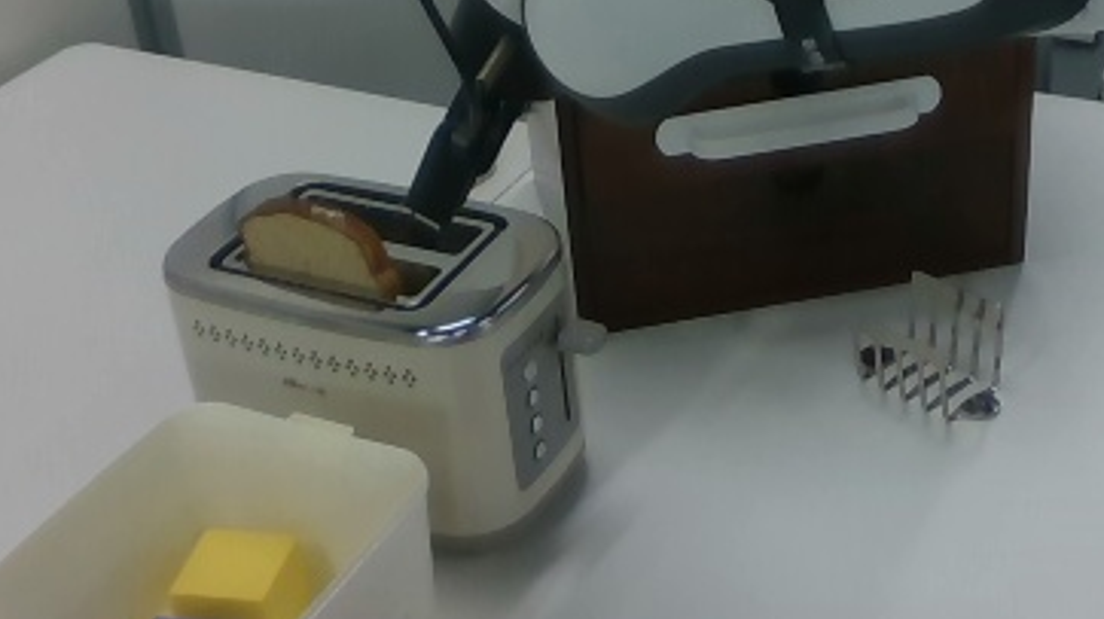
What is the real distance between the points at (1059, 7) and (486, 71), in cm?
35.8
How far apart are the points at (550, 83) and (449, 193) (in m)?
0.079
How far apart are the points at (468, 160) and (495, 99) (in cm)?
3.6
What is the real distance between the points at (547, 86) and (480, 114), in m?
0.041
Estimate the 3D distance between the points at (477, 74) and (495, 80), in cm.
1.1
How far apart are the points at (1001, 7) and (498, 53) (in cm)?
33.0
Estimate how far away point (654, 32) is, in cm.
76.4
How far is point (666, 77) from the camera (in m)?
0.776
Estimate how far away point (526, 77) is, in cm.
96.1
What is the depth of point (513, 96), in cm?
97.0
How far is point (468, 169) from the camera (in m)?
0.968
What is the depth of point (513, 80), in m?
0.962
